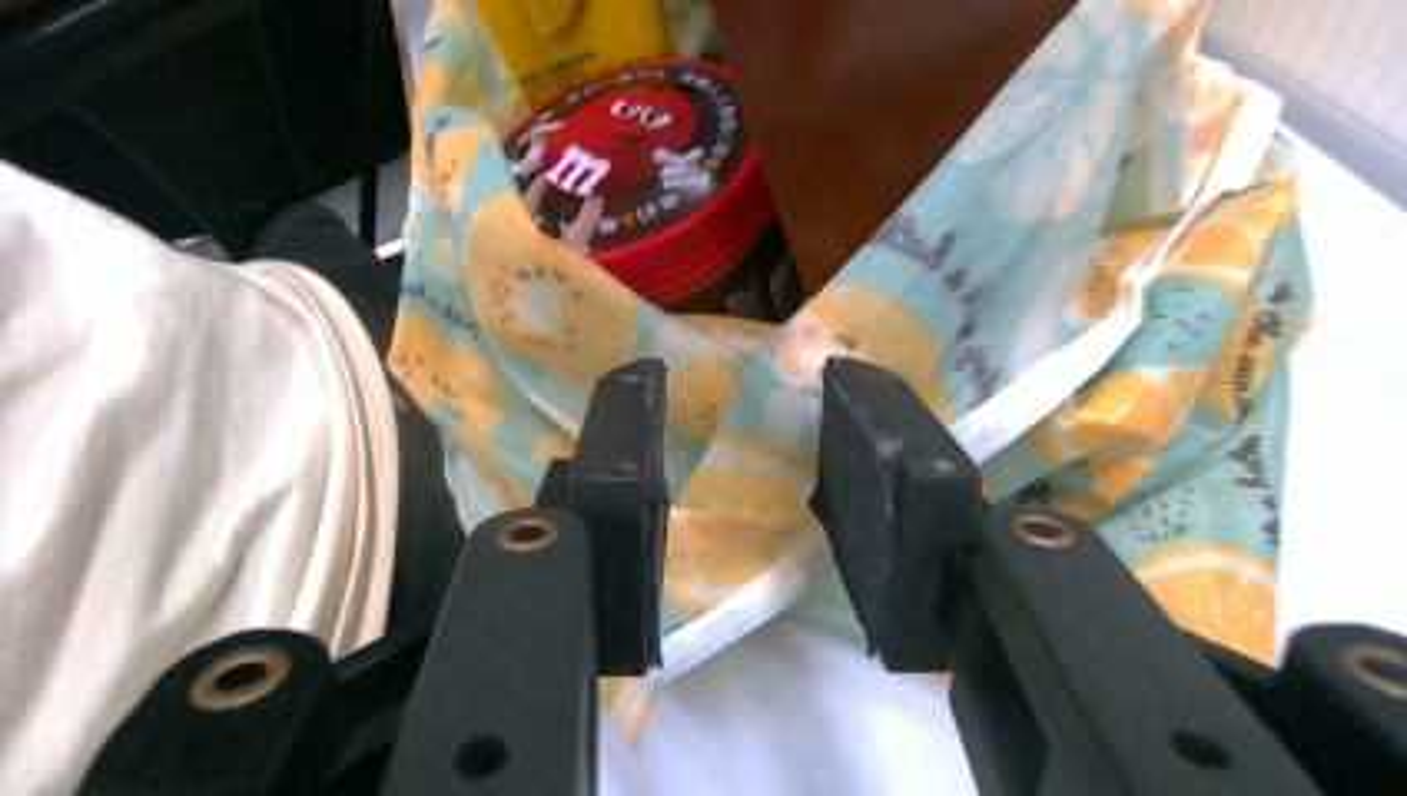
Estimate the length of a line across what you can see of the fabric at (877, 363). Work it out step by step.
True span ≈ 19.6 cm
Edge pixels: (389, 363), (1282, 363)
Apparent span = 1282 − 389 = 893 px
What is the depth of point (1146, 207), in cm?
13.5
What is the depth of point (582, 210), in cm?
14.1
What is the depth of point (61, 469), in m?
0.188
